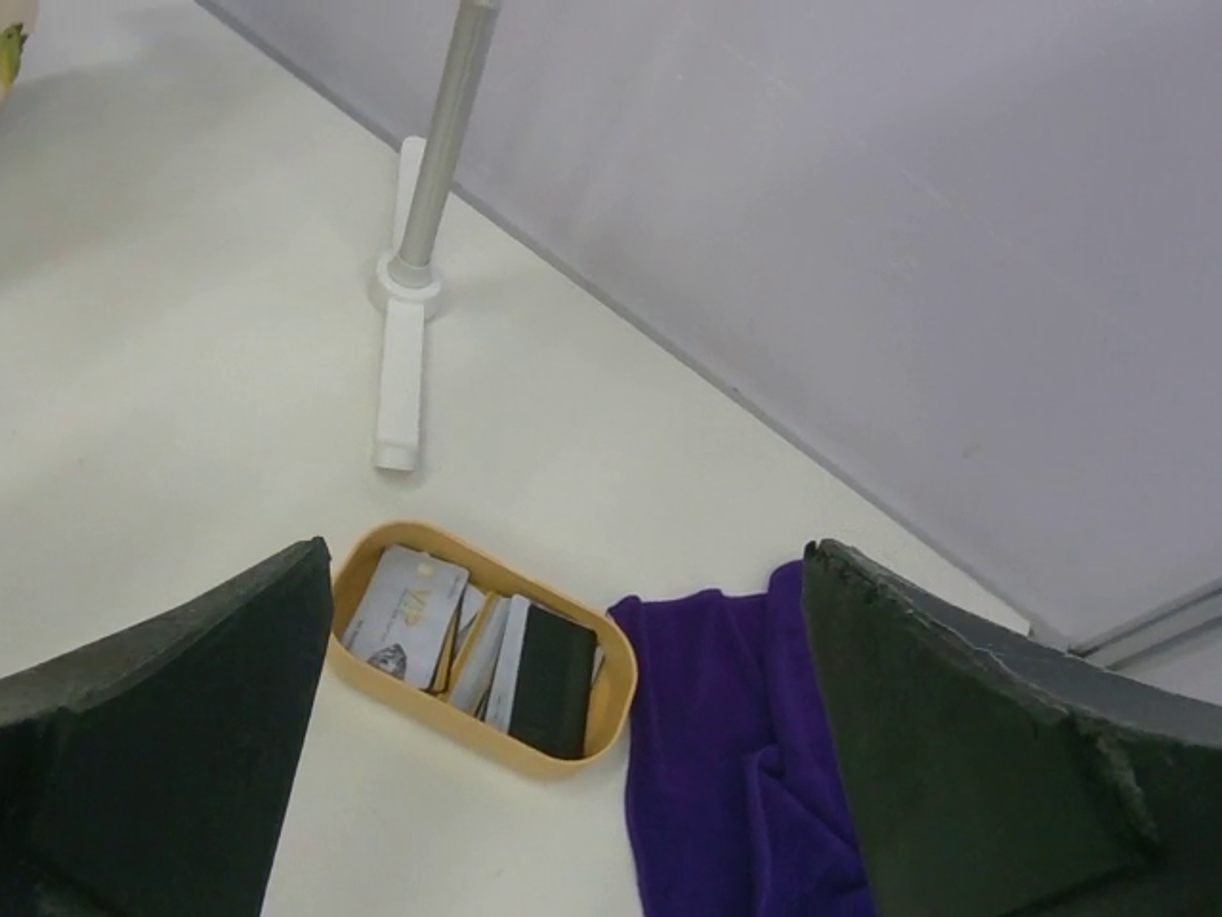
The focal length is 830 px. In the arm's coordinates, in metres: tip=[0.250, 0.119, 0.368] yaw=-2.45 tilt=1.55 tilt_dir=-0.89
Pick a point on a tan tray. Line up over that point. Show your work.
Tan tray: at (417, 535)
Spot straight below the gripper: (335, 900)
Gap right in the image ≈ 0.014 m
Gap up in the image ≈ 0.202 m
Image right, in the arm's axes = (cos(yaw), sin(yaw)) = (cos(-2.45), sin(-2.45)) = (-0.770, -0.638)
Image up, in the arm's axes = (-sin(yaw), cos(yaw)) = (0.638, -0.770)
Move = gap right × image right + gap up × image up = 0.014 × (-0.770, -0.638) + 0.202 × (0.638, -0.770) = (0.118, -0.164) m
Goal = tip + move = (0.250, 0.119) + (0.118, -0.164) = (0.368, -0.045) m
Distance to move = √(0.118² + (-0.164)²) = 0.202 m
Lined up before moving (within 0.02 m)? 0.202 ≥ 0.02, so no
